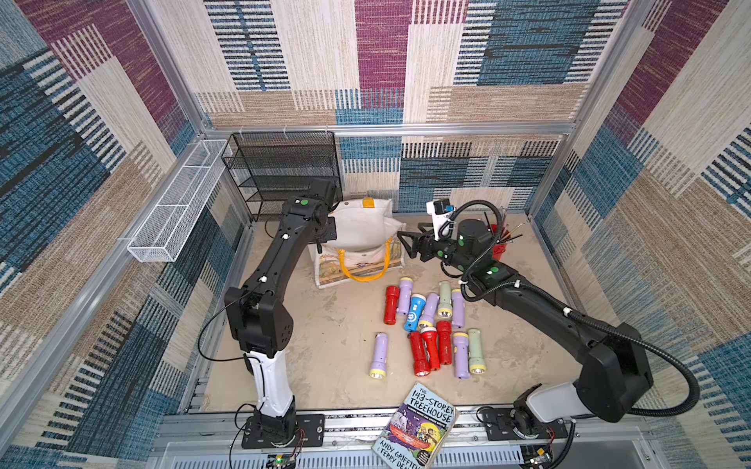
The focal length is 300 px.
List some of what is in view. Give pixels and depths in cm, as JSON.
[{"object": "purple flashlight", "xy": [461, 344], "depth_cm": 85.8}, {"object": "blue flashlight", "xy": [416, 308], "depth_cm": 93.2}, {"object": "purple flashlight lone", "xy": [381, 337], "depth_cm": 87.1}, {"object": "white wire mesh basket", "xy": [197, 177], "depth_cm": 87.0}, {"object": "purple flashlight", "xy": [405, 283], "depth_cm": 98.8}, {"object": "purple flashlight", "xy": [426, 319], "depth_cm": 90.7}]
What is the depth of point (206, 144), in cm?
94.2
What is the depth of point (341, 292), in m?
1.01
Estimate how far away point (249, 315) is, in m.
0.54
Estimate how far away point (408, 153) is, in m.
1.06
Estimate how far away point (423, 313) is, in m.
0.93
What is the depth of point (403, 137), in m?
1.01
